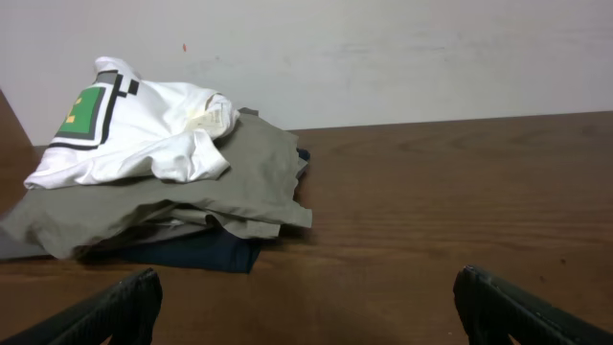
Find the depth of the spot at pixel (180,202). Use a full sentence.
From the viewpoint of this photo, the spot at pixel (180,202) is 291 mm away.
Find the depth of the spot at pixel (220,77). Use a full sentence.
From the viewpoint of this photo, the spot at pixel (220,77) is 568 mm away.
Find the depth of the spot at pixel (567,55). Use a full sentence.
From the viewpoint of this photo, the spot at pixel (567,55) is 564 mm away.
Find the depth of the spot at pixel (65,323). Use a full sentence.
From the viewpoint of this photo, the spot at pixel (65,323) is 61 mm away.
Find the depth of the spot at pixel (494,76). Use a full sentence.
From the viewpoint of this photo, the spot at pixel (494,76) is 581 mm away.
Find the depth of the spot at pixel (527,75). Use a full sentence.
From the viewpoint of this photo, the spot at pixel (527,75) is 582 mm away.
